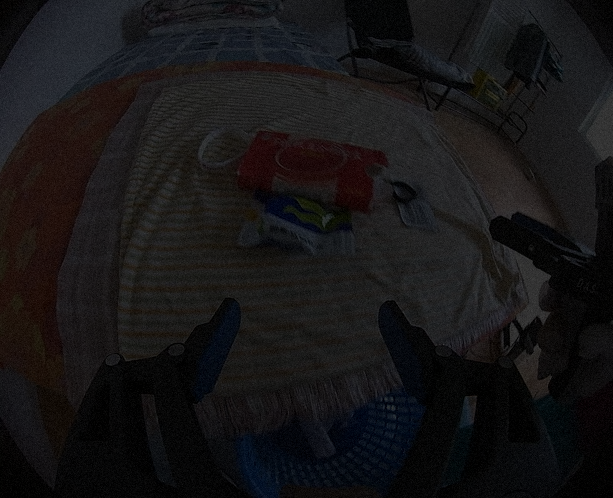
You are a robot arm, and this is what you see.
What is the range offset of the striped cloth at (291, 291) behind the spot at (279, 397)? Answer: Roughly 4.1cm farther from the camera.
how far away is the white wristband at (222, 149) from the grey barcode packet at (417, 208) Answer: The distance is about 25.1cm.
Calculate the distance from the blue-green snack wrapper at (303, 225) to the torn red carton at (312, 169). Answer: Estimated: 6.1cm.
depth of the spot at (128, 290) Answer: It's about 15.2cm away.
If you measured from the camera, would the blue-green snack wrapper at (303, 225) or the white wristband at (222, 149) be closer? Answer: The nearer one is the blue-green snack wrapper.
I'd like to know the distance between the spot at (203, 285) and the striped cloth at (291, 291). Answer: Just about 7.4cm.
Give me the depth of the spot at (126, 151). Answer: Close to 22.3cm.
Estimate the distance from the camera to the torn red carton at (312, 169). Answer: 22.7cm.
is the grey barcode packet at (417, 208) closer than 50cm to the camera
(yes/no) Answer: yes
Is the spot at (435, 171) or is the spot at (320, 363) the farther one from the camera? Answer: The spot at (435, 171) lies farther out.
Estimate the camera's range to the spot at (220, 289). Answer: The depth is 17.9cm.
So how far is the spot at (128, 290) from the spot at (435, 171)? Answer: ~44.4cm
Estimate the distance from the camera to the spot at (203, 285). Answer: About 17.7cm.
